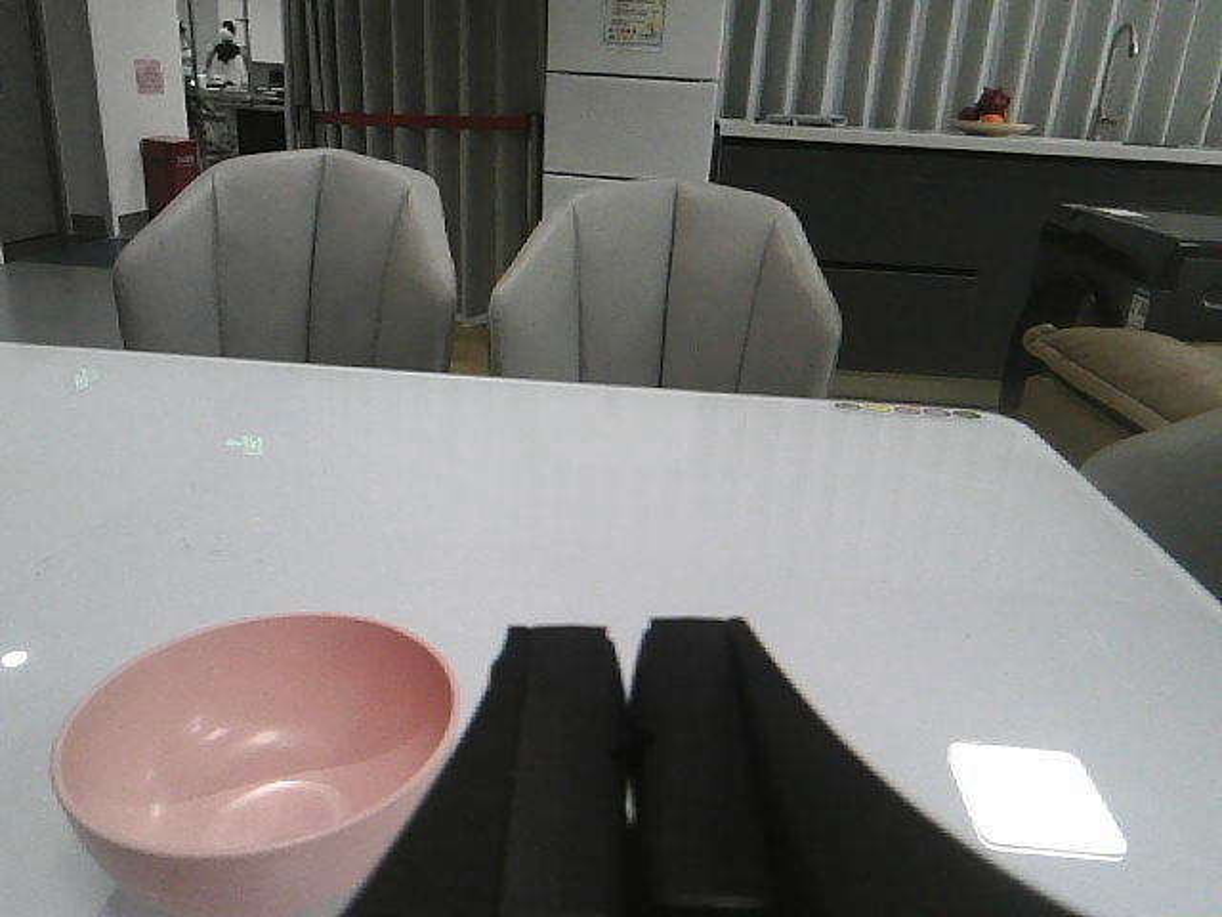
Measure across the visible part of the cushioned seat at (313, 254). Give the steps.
True size ≈ 44.3 cm
Opposite edges: (130, 243), (452, 264)
Size in the image = √((452 - 130)² + (264 - 243)²) = 323 px
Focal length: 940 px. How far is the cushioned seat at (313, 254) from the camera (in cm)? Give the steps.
Depth = focal length · true size / size in the image = 940 · 44.3 / 323 = 128.9 cm
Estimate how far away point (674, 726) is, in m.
0.100
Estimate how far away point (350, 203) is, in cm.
136.5
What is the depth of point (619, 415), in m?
0.857
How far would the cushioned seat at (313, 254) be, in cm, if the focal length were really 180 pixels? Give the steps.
Depth = focal length · true size / size in the image = 180 · 44.3 / 323 = 24.7 cm
